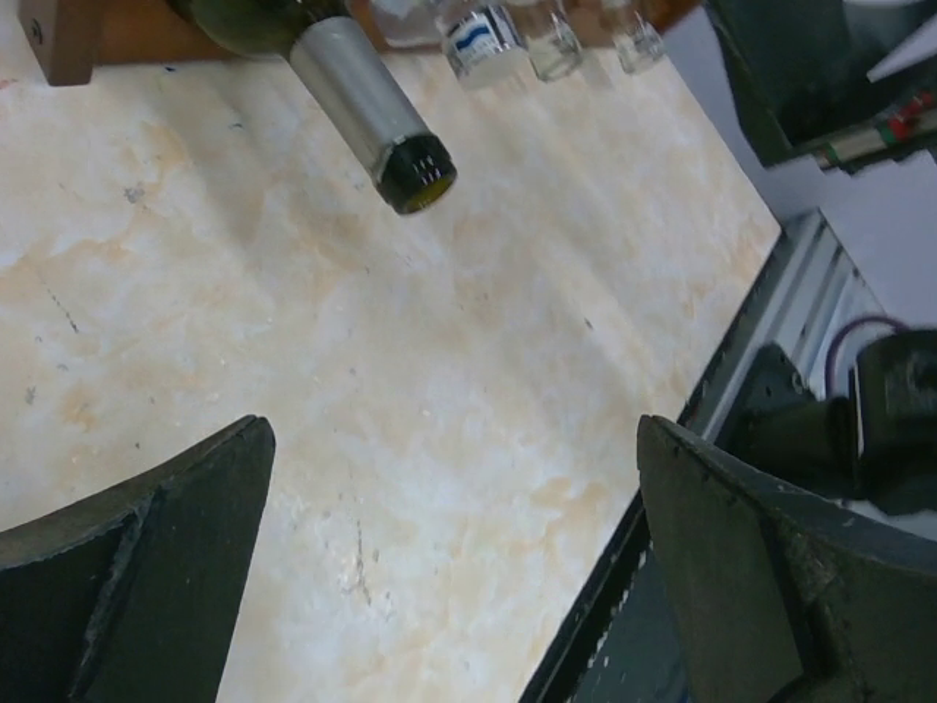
**Question:** Euclidean distance, fingertips → the bottle @ column 306, row 30 in centimetres? Reply in plain English.
**Answer:** From the fingertips, the distance to the bottle @ column 306, row 30 comes to 16.0 cm.

